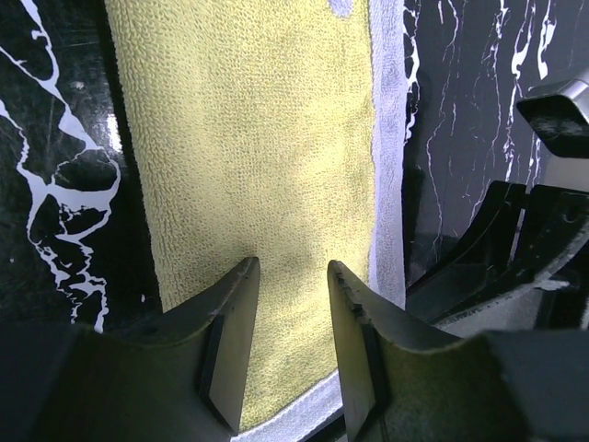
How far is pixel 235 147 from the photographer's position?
139 millimetres

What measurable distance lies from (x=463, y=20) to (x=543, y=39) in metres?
0.111

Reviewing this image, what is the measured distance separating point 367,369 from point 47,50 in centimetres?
11.5

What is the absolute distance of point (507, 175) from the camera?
0.281m

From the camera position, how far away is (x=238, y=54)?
13.1cm

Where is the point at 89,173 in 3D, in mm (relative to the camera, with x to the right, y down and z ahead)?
(-64, -16, 110)

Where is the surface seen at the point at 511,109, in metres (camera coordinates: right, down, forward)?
(0.157, -0.084, 0.259)

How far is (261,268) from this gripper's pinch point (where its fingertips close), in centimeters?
1.7

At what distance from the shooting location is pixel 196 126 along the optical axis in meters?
0.127

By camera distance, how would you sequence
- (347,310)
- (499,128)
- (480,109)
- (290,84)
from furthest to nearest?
(499,128), (480,109), (290,84), (347,310)

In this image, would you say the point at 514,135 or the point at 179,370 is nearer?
the point at 179,370

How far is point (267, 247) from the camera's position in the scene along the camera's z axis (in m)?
0.158

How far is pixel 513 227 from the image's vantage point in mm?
202

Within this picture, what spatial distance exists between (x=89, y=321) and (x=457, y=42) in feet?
0.753

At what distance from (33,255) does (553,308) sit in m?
0.208

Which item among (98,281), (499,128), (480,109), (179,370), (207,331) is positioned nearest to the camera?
(179,370)

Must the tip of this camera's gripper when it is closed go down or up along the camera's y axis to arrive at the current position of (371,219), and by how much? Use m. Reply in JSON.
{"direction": "up", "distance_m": 0.022}

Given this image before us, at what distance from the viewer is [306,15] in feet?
0.466

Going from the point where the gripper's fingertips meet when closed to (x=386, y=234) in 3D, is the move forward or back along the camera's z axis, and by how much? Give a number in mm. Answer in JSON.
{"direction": "forward", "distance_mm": 56}

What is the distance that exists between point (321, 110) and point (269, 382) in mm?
132

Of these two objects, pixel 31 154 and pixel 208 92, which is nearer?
pixel 31 154

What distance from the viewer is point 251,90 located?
13.8 cm

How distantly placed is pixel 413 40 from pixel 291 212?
110 millimetres

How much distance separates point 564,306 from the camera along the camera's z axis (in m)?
0.159

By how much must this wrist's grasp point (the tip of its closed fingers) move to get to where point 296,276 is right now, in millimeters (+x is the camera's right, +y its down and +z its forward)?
(2, 6, 24)

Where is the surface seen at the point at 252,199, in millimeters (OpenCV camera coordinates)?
(-18, -10, 148)
